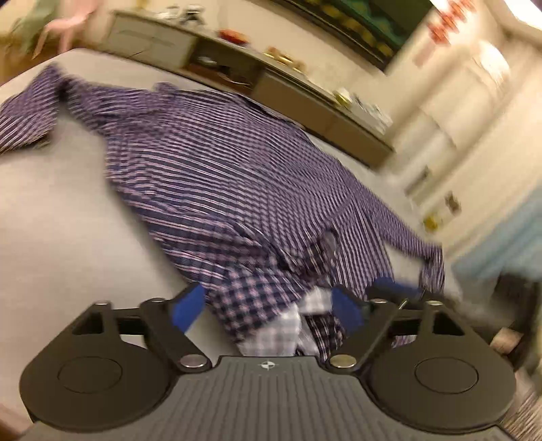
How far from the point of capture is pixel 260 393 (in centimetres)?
5.2

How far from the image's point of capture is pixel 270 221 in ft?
1.177

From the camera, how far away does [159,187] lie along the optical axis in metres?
0.289

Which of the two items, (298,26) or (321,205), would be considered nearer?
(321,205)

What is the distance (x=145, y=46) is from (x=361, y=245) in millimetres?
1633

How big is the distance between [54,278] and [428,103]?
93.30 inches

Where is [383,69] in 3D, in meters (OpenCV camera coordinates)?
(0.889, -1.256, 1.575)

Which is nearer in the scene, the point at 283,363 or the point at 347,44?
the point at 283,363

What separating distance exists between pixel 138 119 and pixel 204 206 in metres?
0.192

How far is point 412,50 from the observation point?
4.863 feet

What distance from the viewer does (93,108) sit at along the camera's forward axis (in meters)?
0.287

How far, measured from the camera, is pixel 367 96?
1.847 m

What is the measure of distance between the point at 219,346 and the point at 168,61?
1642mm

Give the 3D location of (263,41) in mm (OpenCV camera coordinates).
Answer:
(-50, -1355, 1480)

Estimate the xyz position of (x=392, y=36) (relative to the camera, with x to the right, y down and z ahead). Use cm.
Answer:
(92.1, -145.1, 133.8)

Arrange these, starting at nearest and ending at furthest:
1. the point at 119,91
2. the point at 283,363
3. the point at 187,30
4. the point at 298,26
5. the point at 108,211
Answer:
the point at 283,363
the point at 108,211
the point at 119,91
the point at 187,30
the point at 298,26

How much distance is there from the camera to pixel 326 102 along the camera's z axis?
156.4 centimetres

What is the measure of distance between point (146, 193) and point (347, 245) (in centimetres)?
32.7

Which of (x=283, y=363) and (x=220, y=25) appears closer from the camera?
(x=283, y=363)

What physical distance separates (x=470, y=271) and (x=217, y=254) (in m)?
2.202

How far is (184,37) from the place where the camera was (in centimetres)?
113.5

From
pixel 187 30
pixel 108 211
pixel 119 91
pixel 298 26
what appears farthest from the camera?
pixel 298 26

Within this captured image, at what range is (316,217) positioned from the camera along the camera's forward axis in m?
0.431
